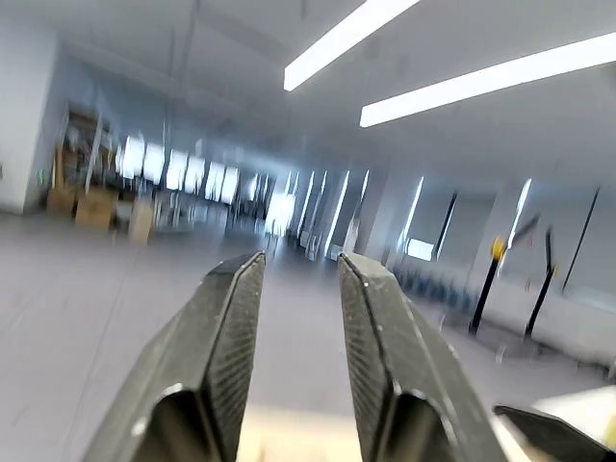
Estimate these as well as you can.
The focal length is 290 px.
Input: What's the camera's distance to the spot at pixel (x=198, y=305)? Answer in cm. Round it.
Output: Estimated at 6cm.
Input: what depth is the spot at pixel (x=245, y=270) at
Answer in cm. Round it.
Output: 8cm, roughly.
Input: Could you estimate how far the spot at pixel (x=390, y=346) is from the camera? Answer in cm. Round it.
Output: Looks like 6cm.
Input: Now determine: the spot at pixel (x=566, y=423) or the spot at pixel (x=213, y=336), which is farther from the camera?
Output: The spot at pixel (x=566, y=423) is deeper.
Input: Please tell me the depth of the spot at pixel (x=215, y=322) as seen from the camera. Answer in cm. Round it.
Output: Its depth is about 6cm.
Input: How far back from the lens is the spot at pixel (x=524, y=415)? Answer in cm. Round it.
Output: Roughly 17cm from the viewpoint.
